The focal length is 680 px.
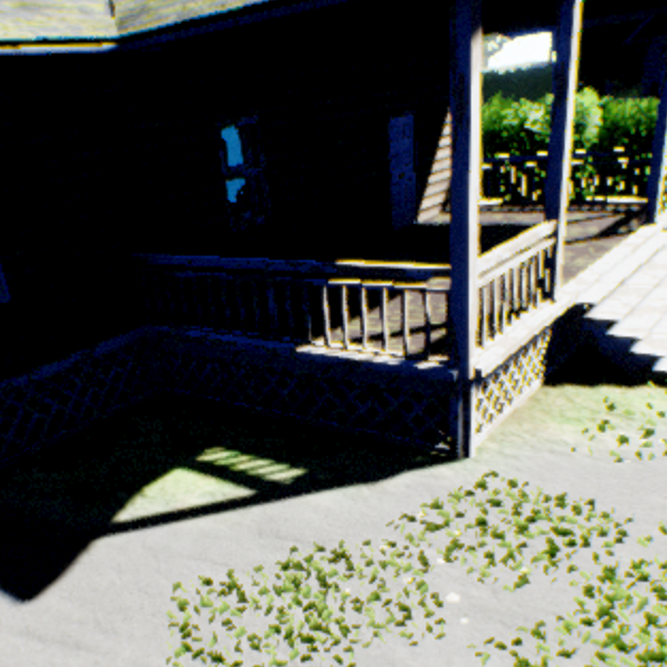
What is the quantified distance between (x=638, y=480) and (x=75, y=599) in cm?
551

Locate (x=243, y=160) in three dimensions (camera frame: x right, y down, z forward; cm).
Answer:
(-267, -476, 2100)

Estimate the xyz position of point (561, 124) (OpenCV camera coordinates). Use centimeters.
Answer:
(254, -224, 851)

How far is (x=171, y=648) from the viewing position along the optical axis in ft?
16.1

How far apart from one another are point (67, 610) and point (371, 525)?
289 centimetres

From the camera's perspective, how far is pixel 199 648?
4783mm

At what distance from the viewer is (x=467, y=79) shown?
21.0 ft

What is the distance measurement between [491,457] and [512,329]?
1541 mm

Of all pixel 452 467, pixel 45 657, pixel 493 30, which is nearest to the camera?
pixel 45 657

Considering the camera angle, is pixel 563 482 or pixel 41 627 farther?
pixel 563 482

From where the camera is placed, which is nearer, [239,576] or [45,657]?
[45,657]

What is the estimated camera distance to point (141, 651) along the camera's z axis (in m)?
4.90

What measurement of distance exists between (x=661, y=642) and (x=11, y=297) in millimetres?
7611

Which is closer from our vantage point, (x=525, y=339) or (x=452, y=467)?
(x=452, y=467)

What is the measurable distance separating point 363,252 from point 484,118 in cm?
901

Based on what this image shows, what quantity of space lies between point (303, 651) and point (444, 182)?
13853 millimetres

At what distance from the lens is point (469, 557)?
5.79 meters

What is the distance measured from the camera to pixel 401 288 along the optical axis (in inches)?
291

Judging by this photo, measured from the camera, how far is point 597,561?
5618 mm

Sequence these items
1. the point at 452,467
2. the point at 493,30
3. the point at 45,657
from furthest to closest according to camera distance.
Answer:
the point at 493,30 → the point at 452,467 → the point at 45,657

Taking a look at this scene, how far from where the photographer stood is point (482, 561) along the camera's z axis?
572 cm

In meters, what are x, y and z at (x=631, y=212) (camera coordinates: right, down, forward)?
(5.93, -2.23, 14.84)

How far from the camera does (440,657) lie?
4.66 metres
